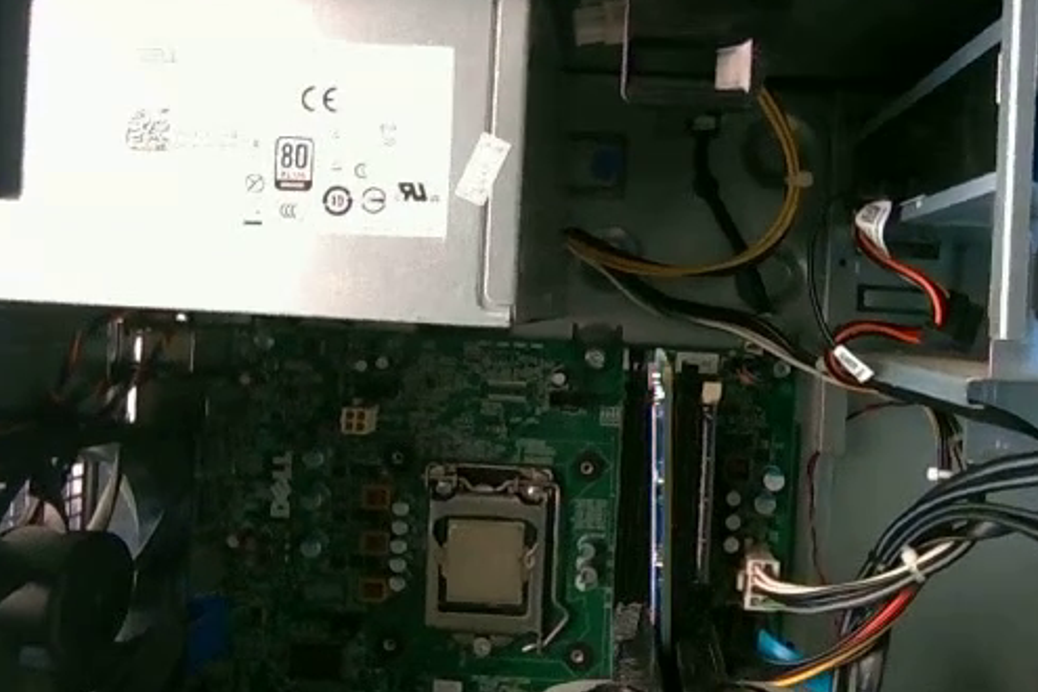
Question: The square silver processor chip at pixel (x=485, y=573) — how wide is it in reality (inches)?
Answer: 1.3 inches

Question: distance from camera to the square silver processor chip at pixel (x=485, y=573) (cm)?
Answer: 32.3 centimeters

